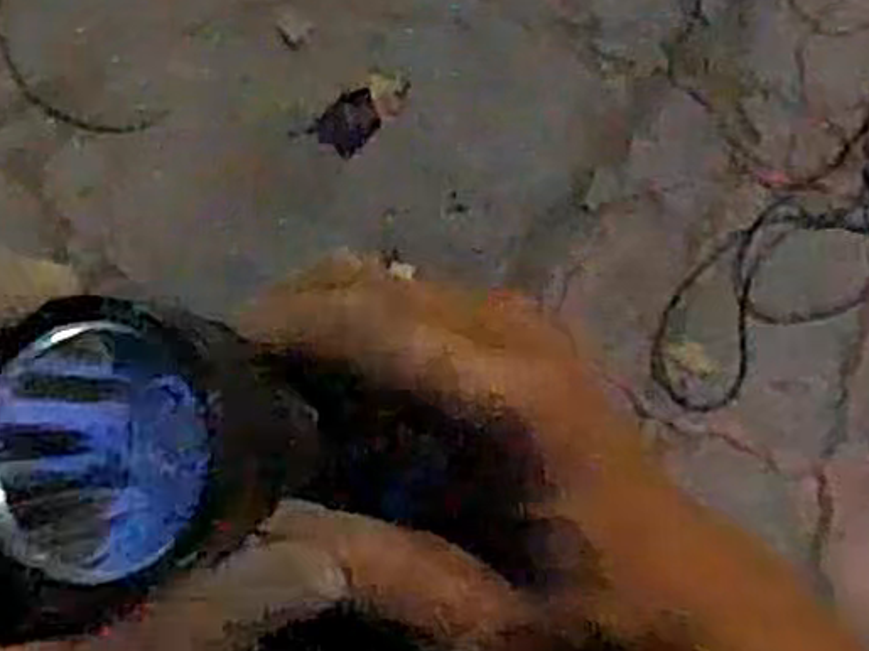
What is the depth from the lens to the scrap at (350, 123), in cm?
130.6
